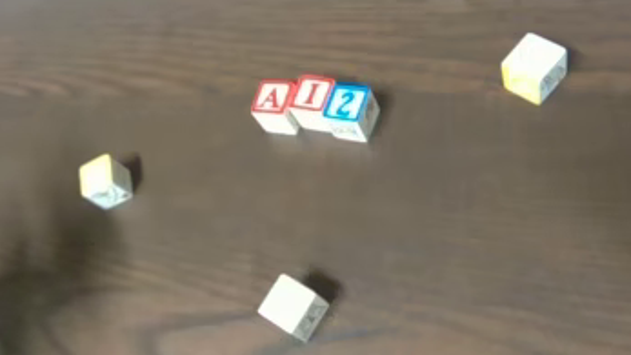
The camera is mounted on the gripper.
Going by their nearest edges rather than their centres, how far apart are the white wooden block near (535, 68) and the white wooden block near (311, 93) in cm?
12.1
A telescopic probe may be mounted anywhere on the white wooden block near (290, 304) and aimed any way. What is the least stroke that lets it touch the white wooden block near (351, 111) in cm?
11.8
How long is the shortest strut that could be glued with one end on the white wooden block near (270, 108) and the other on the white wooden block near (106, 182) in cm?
12.7
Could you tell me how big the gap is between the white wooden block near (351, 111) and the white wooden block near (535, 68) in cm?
9.0
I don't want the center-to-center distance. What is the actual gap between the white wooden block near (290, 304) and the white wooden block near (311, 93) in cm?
12.4
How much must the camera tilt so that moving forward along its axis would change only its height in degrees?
34
